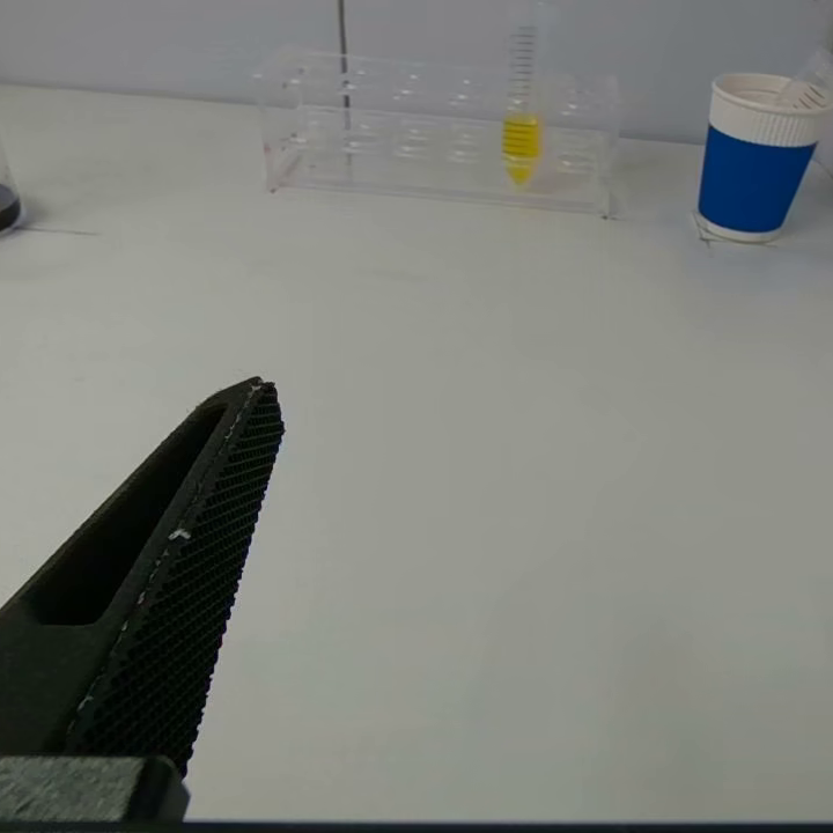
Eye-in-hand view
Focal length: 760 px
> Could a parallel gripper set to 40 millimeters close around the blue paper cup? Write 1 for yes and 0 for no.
0
